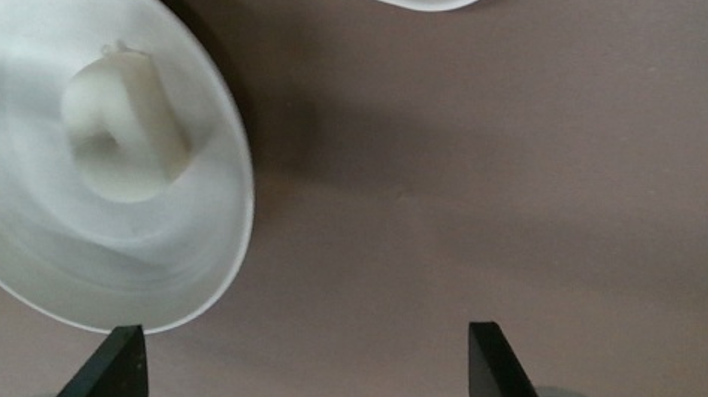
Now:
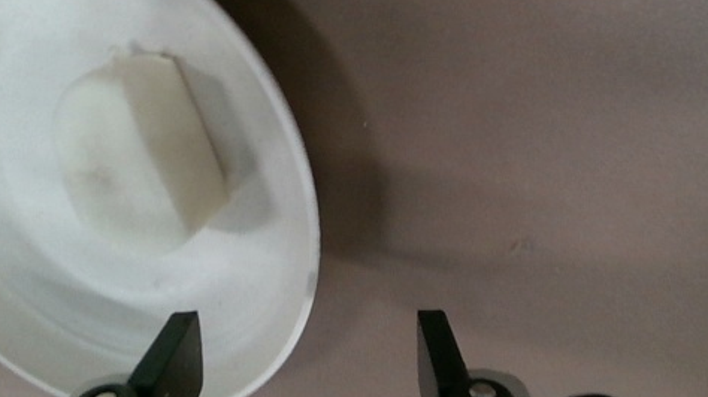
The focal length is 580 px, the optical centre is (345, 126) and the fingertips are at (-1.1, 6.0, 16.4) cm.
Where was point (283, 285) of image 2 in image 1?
[229, 227]
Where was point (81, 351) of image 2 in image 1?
[74, 286]
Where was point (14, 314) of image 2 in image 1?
[20, 257]
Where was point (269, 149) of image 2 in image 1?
[219, 123]
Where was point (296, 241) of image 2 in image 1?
[238, 193]
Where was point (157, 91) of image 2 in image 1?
[141, 79]
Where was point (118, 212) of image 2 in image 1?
[113, 173]
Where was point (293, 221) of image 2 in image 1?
[236, 178]
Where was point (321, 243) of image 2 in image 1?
[255, 194]
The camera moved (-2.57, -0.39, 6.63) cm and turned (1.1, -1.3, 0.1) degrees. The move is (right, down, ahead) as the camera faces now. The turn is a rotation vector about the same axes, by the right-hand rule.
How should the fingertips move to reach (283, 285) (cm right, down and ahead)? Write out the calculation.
Match in image 1: (229, 227)
Lens distortion: small
Corrected for the turn = (229, 227) rotated by (-1.1, 1.3, -0.1) degrees = (242, 238)
Parallax in y = 238 - 285 = -47 px
Pixels from centre = 238 - 126 = 112 px
Depth = (focal length * move down - pixels from centre * move ahead) / parallax = (580 * (-0.39) - 112 * 6.63) / (-47) = (-226.2 - 742.56) / (-47) = -968.76 / (-47) = 20.6 cm
Right of the camera = (x - centre x) * depth / focal length = (283 - 345) * 20.6 / 580 = -2.2 cm
Down from the camera = (y - centre y) * depth / focal length = (285 - 126) * 20.6 / 580 = 5.6 cm
Offset = (right, down, depth) - fingertips = (-2.2, 5.6, 20.6) - (-1.1, 6.0, 16.4) = (-1.1, -0.4, 4.2) cm
Is that point where the fingertips would close? no
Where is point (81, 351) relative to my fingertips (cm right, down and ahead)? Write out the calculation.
Match in image 1: (74, 286)
Lens distortion: small
Corrected for the turn = (74, 286) rotated by (-1.1, 1.3, -0.1) degrees = (89, 297)
Parallax in y = 297 - 351 = -54 px
Pixels from centre = 297 - 126 = 171 px
Depth = (focal length * move down - pixels from centre * move ahead) / parallax = (580 * (-0.39) - 171 * 6.63) / (-54) = (-226.2 - 1133.73) / (-54) = -1359.93 / (-54) = 25.2 cm
Right of the camera ≈ -11.6 cm
Down from the camera ≈ 9.9 cm
Offset = (right, down, depth) - fingertips = (-11.6, 9.9, 25.2) - (-1.1, 6.0, 16.4) = (-10.5, 3.9, 8.8) cm
Is that point where the fingertips would close? no
